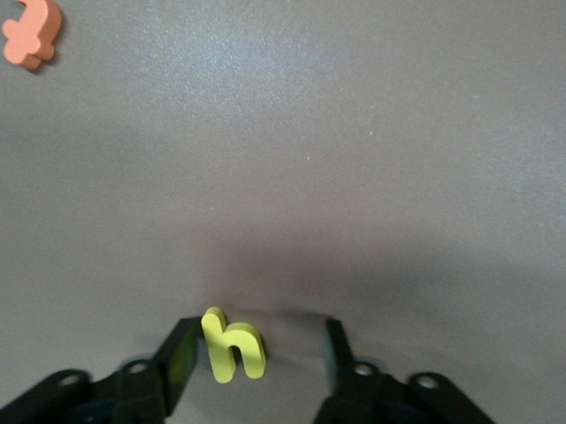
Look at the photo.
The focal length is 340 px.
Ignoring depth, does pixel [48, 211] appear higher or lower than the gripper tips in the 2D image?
Higher.

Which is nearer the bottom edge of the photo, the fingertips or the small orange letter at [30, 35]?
The fingertips.

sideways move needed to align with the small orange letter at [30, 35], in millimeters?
93 millimeters to the left.

